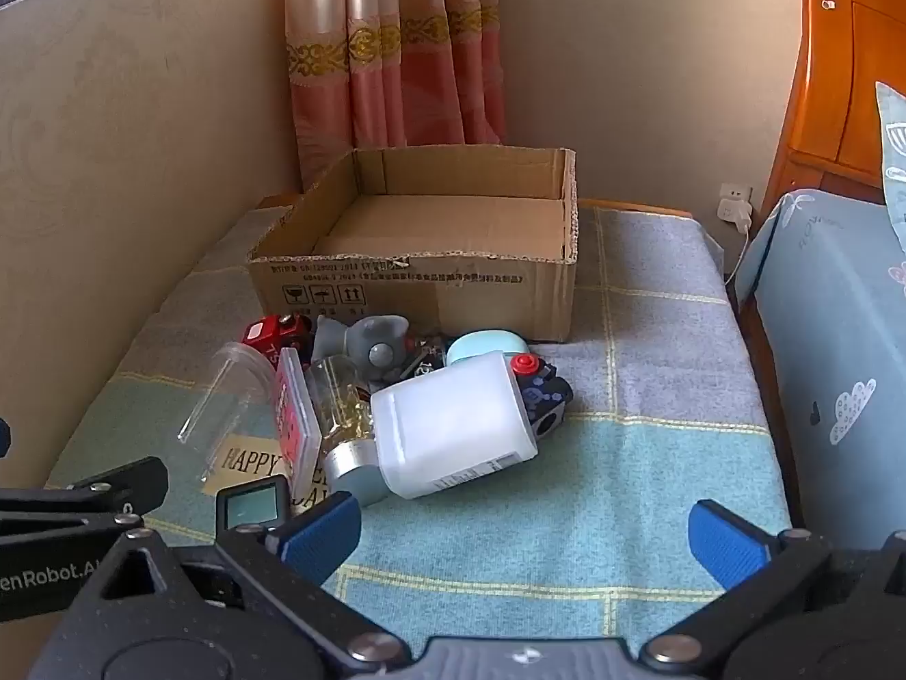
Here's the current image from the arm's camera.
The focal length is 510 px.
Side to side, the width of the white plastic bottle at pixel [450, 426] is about 85 mm.
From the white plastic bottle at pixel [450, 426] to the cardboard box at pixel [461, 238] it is 265 mm.
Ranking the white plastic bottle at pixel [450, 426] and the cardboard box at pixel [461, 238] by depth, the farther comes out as the cardboard box.
